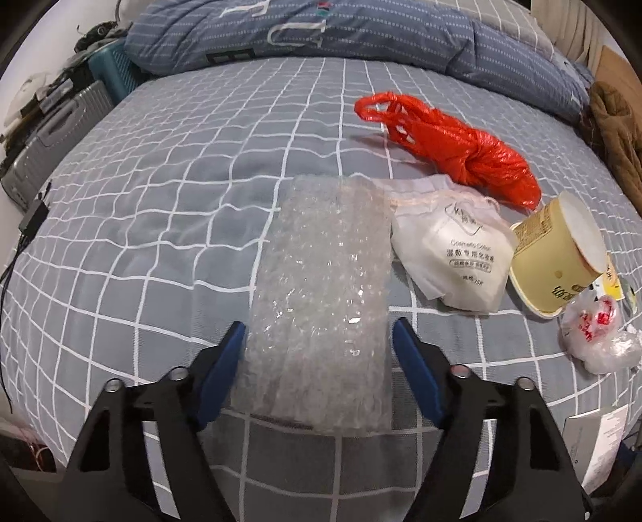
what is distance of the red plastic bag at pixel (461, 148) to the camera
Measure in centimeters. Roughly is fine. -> 16 cm
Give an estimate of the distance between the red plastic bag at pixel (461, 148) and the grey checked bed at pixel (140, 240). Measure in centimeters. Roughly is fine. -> 28 cm
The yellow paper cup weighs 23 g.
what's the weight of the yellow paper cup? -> 23 g
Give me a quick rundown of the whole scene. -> Several loose items lie on a bed with a grid-patterned cover, including a clear bubble-wrap sleeve, a red plastic bag, a white pouch and a yellow paper cup on its side. A rolled blue-grey bedding bundle is at the far end, with suitcases off to the left. Two dark gripper fingers with blue pads reach in from the bottom.
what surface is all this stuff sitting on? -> It's on a bed with a grey cover with white grid lines.
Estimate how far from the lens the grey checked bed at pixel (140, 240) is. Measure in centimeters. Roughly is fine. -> 17 cm
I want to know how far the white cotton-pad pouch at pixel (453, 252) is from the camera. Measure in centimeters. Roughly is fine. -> 13 cm
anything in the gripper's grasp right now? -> No, it looks open and empty
